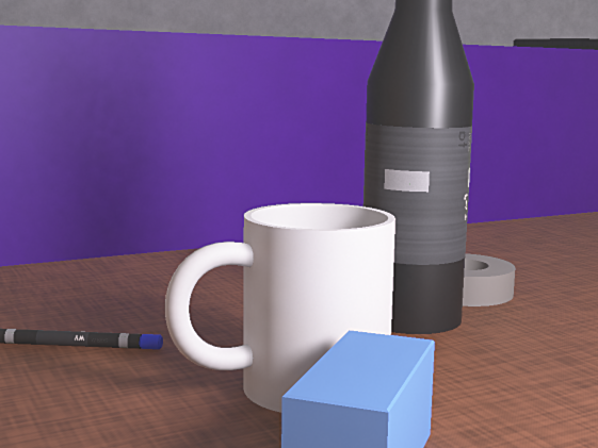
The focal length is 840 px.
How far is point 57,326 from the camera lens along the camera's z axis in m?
0.48

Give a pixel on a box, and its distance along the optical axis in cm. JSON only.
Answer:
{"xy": [359, 410], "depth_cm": 26.8}

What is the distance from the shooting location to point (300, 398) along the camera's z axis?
275 millimetres

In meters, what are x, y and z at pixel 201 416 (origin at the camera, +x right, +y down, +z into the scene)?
(-0.041, 0.081, 0.358)

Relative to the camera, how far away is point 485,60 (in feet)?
3.92

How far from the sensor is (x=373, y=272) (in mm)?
356

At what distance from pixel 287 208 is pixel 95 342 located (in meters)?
0.12

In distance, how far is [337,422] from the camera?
0.27 meters

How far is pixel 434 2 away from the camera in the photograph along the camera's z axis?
448mm

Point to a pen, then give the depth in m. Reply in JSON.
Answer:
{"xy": [63, 337], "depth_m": 0.441}

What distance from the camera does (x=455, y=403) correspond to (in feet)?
1.22

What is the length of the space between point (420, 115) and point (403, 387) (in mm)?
199

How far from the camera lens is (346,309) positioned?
352 millimetres

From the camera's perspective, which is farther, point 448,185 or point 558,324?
point 558,324

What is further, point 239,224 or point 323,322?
point 239,224

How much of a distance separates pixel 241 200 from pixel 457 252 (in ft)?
2.02

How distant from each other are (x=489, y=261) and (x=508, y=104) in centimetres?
72.0

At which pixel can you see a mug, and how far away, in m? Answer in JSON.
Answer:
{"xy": [292, 291], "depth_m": 0.350}

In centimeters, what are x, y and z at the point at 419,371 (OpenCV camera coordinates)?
(4.4, 5.4, 30.8)

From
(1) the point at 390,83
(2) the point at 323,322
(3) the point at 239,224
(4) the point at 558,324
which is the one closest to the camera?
(2) the point at 323,322
